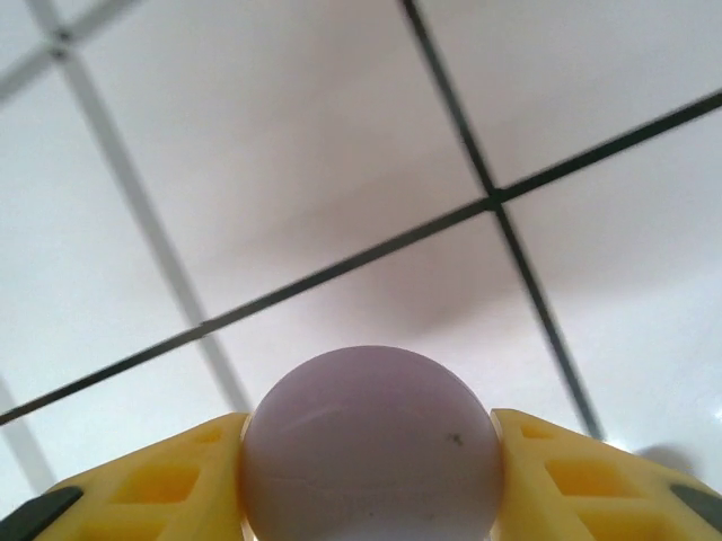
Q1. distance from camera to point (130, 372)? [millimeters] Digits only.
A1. 157

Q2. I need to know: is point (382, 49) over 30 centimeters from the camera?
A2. No

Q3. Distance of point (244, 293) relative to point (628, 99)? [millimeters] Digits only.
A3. 117

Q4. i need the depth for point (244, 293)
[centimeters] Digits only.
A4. 14.0

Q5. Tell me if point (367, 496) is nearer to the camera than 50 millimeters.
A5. No

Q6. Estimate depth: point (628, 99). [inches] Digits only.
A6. 4.2

